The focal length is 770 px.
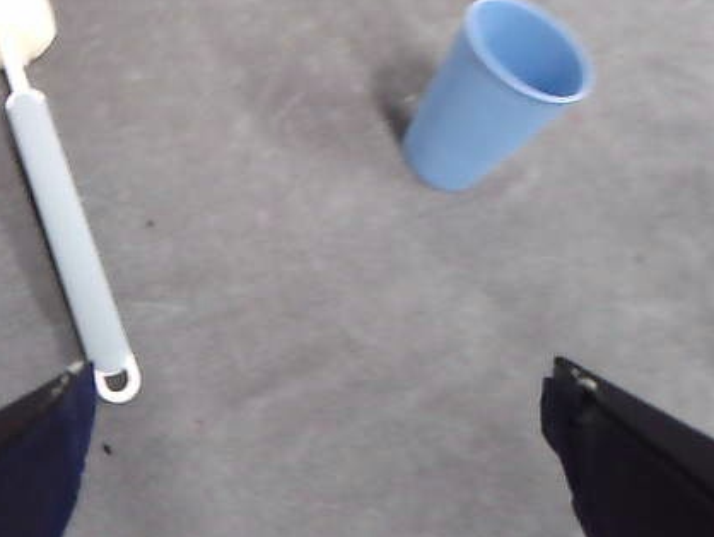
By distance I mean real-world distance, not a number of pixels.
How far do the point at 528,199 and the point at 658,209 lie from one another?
126 mm

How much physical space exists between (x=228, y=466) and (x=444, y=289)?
178mm

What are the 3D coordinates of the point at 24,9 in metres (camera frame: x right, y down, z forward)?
(-0.176, -0.137, 0.399)

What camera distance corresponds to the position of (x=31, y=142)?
374mm

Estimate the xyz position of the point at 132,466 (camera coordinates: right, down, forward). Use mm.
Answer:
(-97, 86, 338)

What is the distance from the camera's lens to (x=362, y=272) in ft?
1.476

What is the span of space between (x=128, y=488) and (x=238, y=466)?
0.050m

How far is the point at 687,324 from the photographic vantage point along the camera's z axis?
550 millimetres

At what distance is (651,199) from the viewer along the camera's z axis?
0.614 metres

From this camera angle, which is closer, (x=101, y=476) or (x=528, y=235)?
(x=101, y=476)

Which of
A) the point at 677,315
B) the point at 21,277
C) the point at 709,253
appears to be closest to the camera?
the point at 21,277

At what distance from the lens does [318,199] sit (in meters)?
0.466

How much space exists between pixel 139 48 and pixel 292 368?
0.738 feet

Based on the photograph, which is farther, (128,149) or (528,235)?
(528,235)

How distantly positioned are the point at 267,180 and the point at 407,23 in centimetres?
22.3

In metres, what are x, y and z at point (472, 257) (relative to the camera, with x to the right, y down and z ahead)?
(0.073, -0.007, 0.495)

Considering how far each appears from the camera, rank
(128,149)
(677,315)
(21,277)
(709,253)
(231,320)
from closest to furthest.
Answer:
(21,277), (231,320), (128,149), (677,315), (709,253)

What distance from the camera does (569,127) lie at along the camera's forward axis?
0.620 m

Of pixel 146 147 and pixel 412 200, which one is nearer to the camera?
pixel 146 147

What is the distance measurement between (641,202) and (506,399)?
0.796 ft

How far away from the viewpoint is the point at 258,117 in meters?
0.481

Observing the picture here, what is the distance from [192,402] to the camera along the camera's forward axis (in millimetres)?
364

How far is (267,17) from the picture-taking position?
21.07 inches
